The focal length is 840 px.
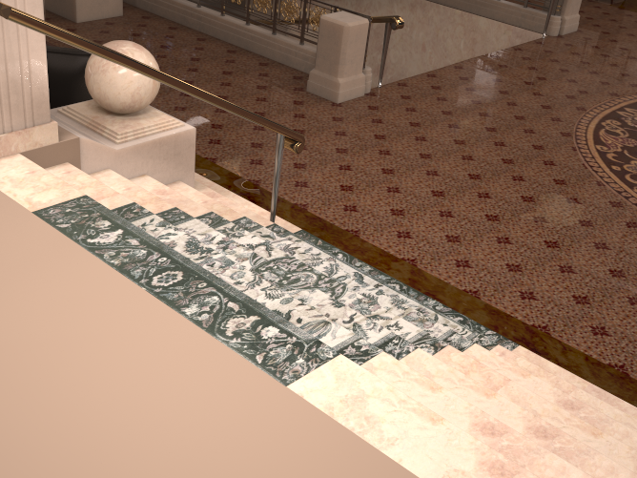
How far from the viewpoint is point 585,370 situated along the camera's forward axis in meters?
5.21

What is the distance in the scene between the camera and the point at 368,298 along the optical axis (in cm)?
482

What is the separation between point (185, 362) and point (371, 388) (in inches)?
29.3

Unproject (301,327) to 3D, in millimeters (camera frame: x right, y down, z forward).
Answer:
(-77, 408, 3839)

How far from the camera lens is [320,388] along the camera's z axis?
325cm

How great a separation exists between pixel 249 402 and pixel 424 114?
20.3ft

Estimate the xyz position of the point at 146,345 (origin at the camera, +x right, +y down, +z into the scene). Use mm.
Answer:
(-699, 434, 3364)

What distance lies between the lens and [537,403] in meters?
3.95

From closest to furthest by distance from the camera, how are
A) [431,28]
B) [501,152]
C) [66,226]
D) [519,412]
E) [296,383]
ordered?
[296,383], [519,412], [66,226], [501,152], [431,28]

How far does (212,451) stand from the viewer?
2883 millimetres

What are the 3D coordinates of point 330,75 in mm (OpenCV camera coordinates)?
(119, -1688, 8863)

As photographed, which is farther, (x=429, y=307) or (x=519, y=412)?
(x=429, y=307)

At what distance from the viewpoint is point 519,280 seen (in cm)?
610

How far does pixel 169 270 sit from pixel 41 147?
154 centimetres

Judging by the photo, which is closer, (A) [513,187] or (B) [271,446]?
(B) [271,446]

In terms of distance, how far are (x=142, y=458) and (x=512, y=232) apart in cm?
454

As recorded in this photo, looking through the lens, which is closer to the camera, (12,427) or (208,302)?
(12,427)

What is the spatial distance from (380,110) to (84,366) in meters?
6.12

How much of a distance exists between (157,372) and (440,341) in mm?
1648

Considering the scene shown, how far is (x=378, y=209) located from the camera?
22.4ft

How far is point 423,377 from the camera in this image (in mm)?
3620

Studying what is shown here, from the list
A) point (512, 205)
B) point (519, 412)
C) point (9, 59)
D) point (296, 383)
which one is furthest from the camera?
point (512, 205)

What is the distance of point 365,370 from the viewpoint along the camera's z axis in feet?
11.1
